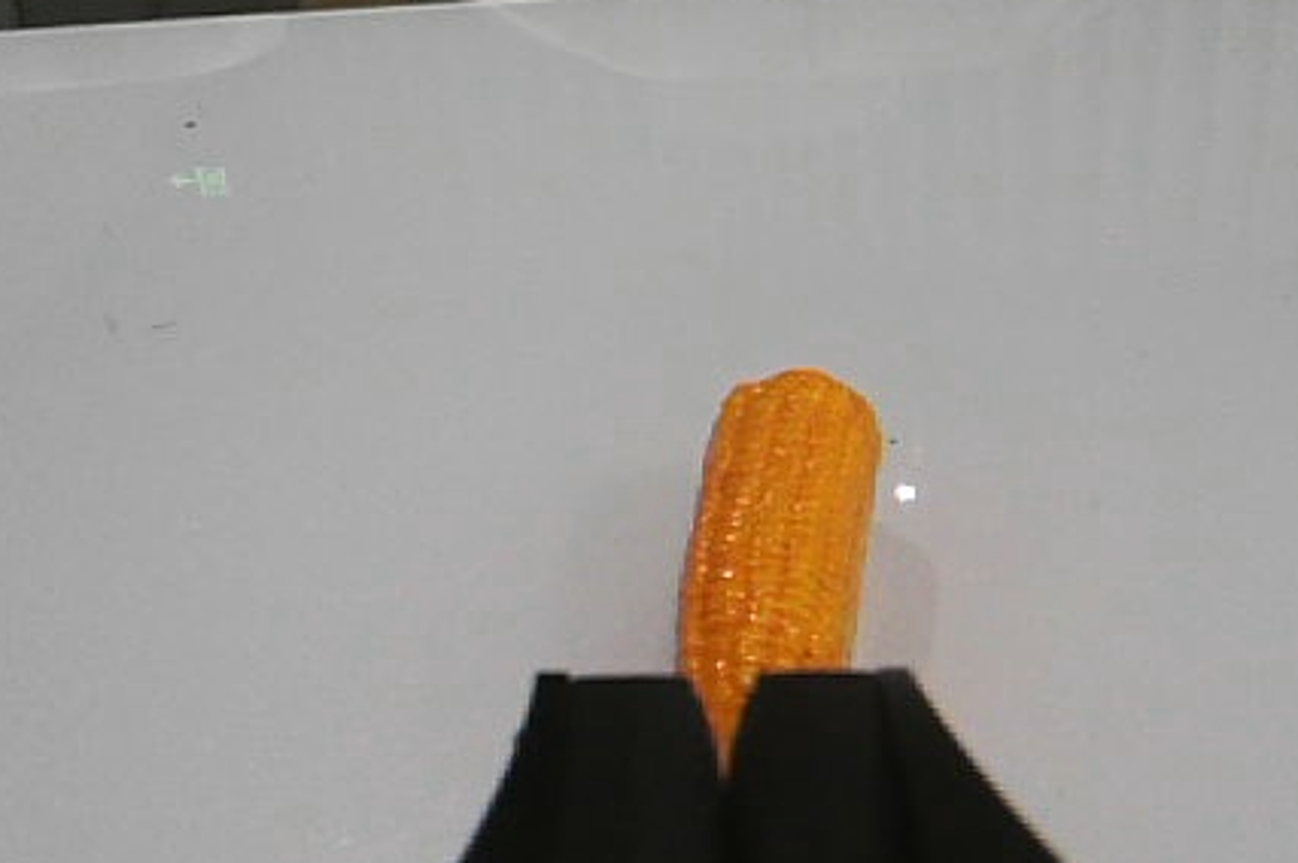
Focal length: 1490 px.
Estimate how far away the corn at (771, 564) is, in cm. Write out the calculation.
Real size ≈ 4.0 cm
Endpoints: (689, 553), (858, 577)
Size in pixels = √((858 − 689)² + (577 − 553)²) = 171 px
Distance = focal length × real size / size in pixels = 1490 × 4.0 / 171 = 34.9 cm
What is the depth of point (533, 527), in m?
0.43
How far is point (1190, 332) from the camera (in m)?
0.49
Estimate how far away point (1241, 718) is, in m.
0.34
